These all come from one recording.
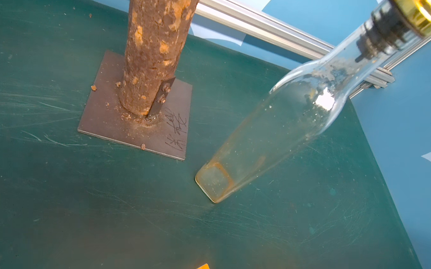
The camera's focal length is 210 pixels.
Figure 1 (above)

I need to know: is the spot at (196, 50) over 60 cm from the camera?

No.

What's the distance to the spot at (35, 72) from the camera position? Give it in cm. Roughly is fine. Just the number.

28

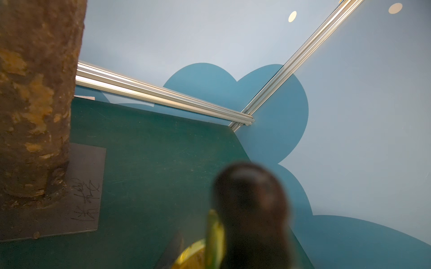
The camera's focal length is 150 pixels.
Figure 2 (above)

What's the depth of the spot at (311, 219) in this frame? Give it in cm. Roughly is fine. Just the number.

54

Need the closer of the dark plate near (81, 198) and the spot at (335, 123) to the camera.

dark plate near (81, 198)

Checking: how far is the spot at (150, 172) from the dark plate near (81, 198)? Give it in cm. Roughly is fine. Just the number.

12

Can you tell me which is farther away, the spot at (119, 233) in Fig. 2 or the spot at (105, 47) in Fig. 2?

spot at (105, 47) in Fig. 2

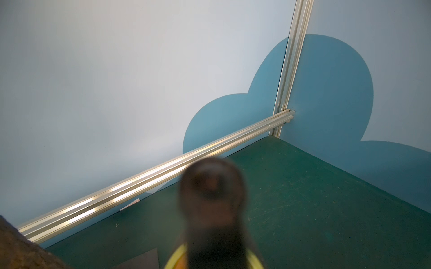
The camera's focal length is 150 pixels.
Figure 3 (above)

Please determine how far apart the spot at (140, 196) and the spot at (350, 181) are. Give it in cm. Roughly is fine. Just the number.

56

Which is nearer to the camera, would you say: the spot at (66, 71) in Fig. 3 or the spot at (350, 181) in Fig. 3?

spot at (66, 71) in Fig. 3

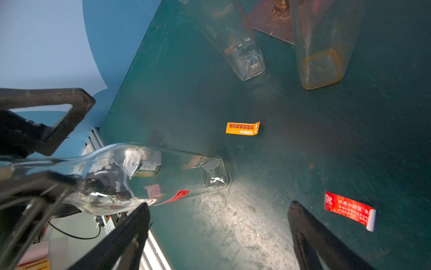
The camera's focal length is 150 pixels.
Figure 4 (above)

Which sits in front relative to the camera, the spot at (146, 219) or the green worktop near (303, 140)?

spot at (146, 219)

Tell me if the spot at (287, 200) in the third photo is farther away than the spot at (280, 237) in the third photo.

Yes.

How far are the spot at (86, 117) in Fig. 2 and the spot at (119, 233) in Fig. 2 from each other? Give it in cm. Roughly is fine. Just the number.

22

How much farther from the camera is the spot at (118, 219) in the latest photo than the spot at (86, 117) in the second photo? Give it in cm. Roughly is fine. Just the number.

12

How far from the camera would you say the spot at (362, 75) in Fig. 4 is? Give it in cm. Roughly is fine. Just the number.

21

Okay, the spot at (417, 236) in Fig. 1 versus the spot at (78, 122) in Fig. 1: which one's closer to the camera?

spot at (78, 122) in Fig. 1

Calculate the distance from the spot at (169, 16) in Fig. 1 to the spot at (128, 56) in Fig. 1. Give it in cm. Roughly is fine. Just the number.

7

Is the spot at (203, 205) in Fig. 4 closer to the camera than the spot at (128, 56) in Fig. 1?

No.

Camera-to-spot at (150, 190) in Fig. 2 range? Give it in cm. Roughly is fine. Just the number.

30

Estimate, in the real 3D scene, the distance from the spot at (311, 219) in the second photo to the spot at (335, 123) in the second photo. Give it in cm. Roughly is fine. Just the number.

32

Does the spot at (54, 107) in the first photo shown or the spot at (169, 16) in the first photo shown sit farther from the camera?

spot at (54, 107) in the first photo shown

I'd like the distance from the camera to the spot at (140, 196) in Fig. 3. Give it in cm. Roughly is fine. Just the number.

37

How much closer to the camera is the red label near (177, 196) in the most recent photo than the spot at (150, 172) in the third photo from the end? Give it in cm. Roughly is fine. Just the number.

16

